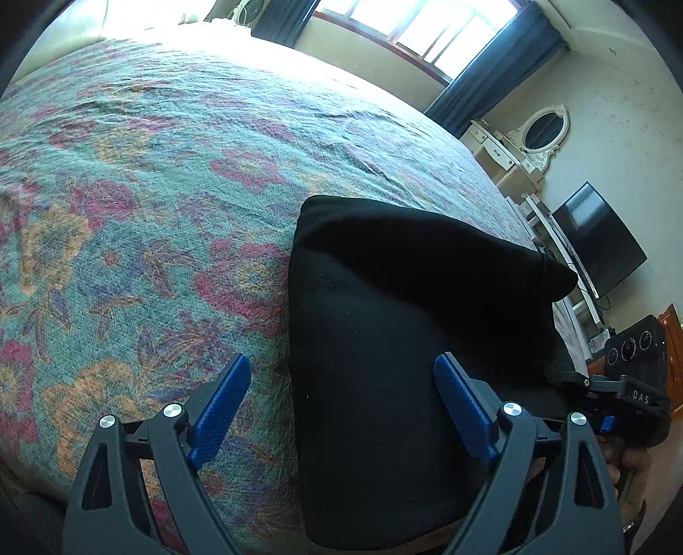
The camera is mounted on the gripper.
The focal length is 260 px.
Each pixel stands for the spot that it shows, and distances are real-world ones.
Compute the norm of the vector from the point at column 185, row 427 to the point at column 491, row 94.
approx. 356.1 cm
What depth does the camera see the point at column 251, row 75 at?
approx. 42.6 cm
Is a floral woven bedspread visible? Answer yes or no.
yes
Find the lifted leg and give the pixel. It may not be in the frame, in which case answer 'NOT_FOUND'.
NOT_FOUND
